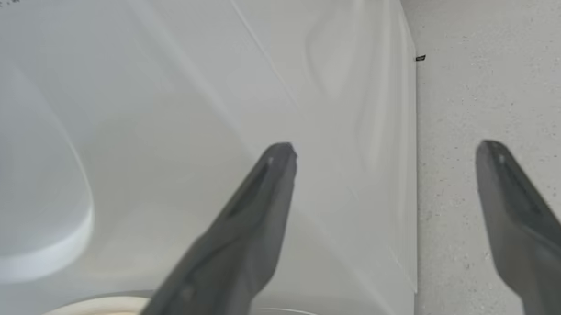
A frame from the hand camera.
Check if the washing machine at 167,36 is closer to camera than the surface at 336,171.
[a] Yes
[b] No
[a] Yes
When you look at this photo, can you tell me which of the two, the surface at 131,5 or the surface at 182,220, is positioned farther away from the camera that took it?
[a] the surface at 182,220
[b] the surface at 131,5
[a] the surface at 182,220
Say how far the washing machine at 167,36 is from the surface at 481,41.
[a] 0.40 m
[b] 0.61 m
[c] 0.26 m
[d] 0.17 m
[b] 0.61 m
how far between the surface at 182,220 and the surface at 336,171
[a] 0.07 m
[b] 0.14 m
[c] 0.10 m
[d] 0.19 m
[c] 0.10 m
What is the direct line distance between the surface at 535,16 and the surface at 348,4?
[a] 1.23 m
[b] 0.44 m
[c] 0.73 m
[b] 0.44 m
The surface at 481,41 is how far from the camera?
[a] 0.67 m
[b] 0.42 m
[a] 0.67 m
